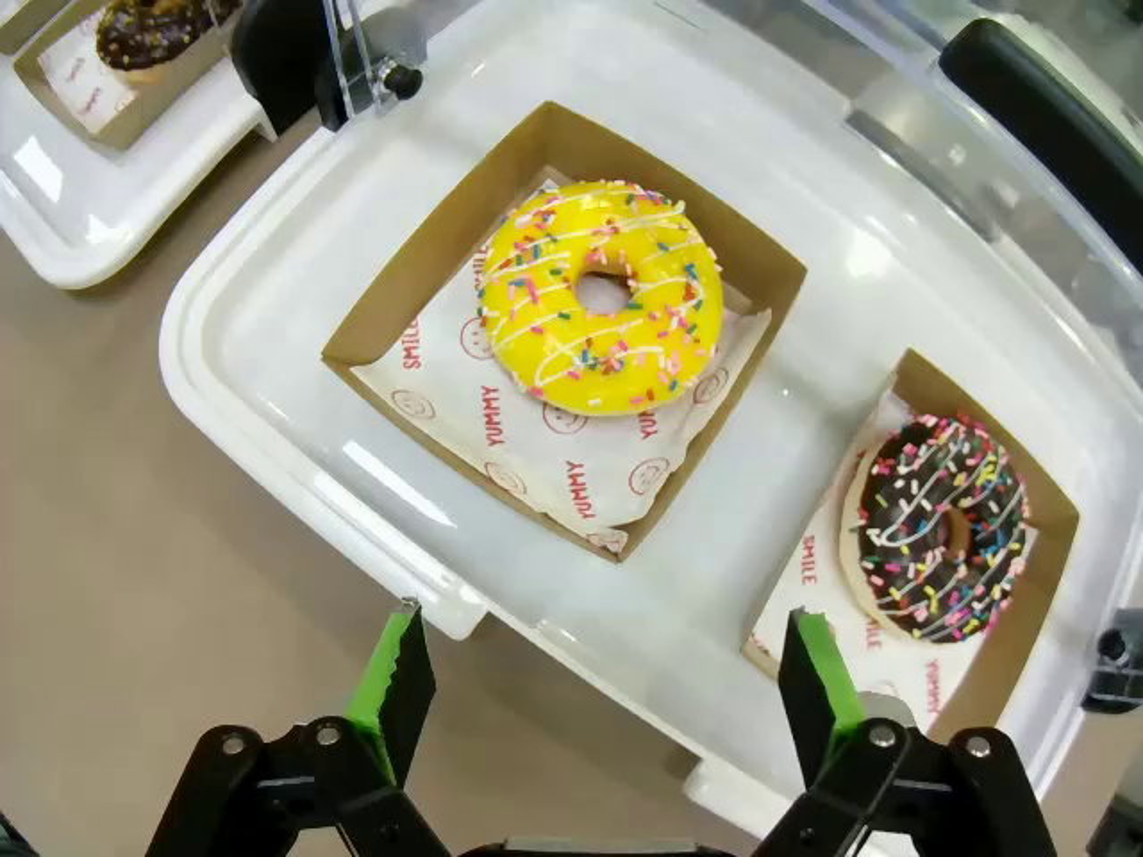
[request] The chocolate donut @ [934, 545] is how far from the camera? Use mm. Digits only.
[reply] 222
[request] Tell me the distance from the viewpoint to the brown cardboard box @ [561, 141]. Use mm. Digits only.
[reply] 256
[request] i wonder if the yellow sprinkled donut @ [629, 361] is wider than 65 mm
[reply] yes
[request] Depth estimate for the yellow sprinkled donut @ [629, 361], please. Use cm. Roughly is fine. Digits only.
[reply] 22
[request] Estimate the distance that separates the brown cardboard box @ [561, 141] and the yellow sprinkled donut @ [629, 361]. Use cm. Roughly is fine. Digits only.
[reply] 11
